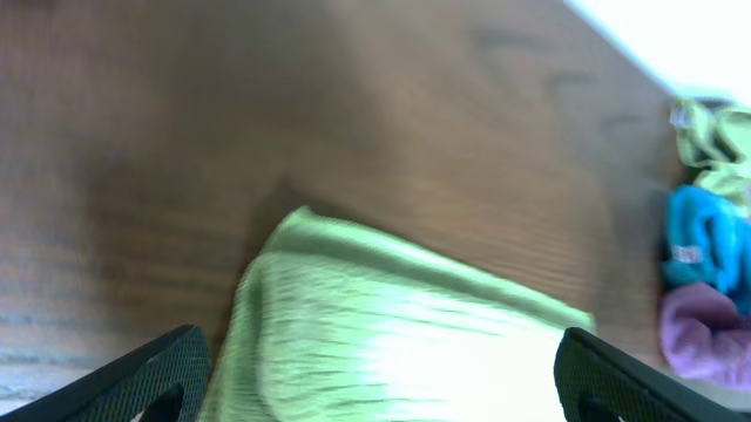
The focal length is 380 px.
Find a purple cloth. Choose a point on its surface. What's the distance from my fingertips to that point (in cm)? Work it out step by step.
Where the fingertips would meet: pixel (374, 346), depth ≈ 9.5 cm
Purple cloth: pixel (705, 332), depth ≈ 41.9 cm
Ahead = object depth - fingertip depth = 41.9 - 9.5 = 32.4 cm
Right of the fingertips ≈ 36.5 cm
Down from the fingertips ≈ 10.0 cm
Straight-line distance = √(ahead² + right² + down²) = √(32.4² + 36.5² + 10.0²) = 49.8 cm
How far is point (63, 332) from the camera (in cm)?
13.5
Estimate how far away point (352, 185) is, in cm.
20.9
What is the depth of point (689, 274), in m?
0.44
